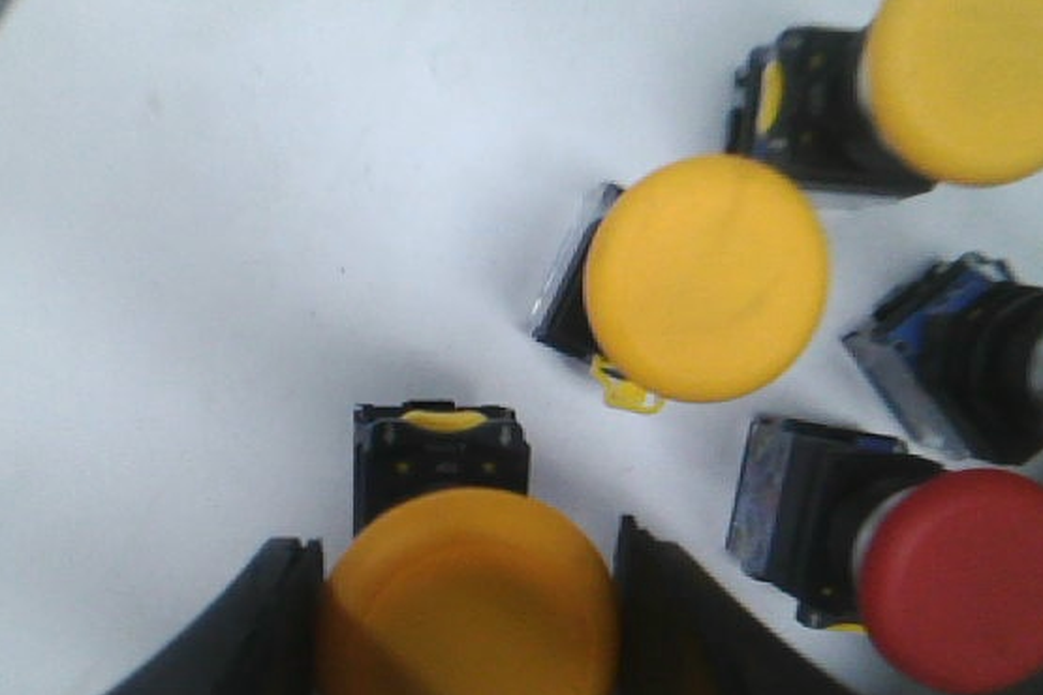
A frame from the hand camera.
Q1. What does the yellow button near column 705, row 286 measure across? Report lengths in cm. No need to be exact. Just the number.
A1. 4

